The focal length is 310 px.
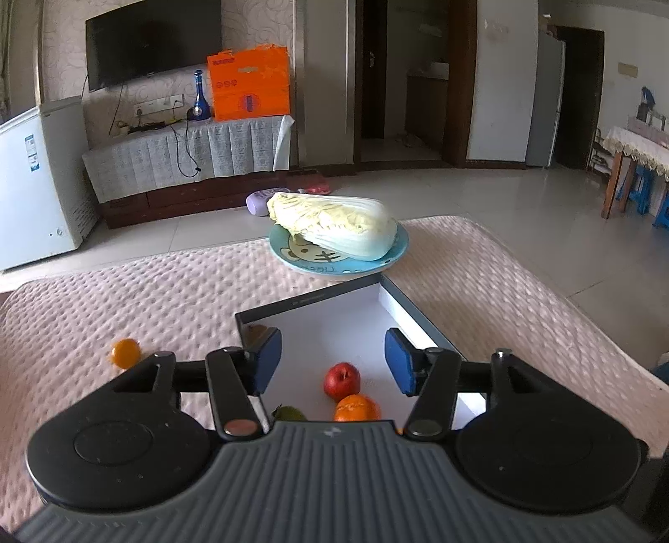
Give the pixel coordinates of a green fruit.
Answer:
[289, 414]

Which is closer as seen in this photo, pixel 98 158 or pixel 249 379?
pixel 249 379

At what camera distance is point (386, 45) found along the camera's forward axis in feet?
8.788

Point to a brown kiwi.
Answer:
[255,332]

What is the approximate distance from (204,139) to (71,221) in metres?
0.901

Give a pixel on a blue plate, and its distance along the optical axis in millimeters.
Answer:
[339, 267], 417 millimeters

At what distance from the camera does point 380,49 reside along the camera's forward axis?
8.857 ft

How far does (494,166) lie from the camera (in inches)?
98.71

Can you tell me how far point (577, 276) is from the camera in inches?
50.29

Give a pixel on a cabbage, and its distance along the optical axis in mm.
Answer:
[335,226], 418 mm

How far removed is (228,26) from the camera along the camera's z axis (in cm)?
143.2

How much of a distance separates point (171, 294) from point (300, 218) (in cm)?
21.3

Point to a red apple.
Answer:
(342, 380)

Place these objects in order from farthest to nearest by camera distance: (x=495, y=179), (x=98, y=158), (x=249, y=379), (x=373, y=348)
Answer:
1. (x=495, y=179)
2. (x=98, y=158)
3. (x=373, y=348)
4. (x=249, y=379)

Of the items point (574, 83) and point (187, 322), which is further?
point (574, 83)

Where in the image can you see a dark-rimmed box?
(310, 299)

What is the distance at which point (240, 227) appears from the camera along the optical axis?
4.999ft

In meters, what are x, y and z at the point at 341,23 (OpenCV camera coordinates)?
(0.050, -1.542, 1.581)

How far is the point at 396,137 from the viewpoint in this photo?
3.194 meters

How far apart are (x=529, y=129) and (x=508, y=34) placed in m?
0.968

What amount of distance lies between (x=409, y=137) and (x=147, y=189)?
269.6 centimetres

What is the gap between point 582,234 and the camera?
1.640 metres

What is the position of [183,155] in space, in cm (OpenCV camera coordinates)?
(-79.6, -56.7, 144.8)
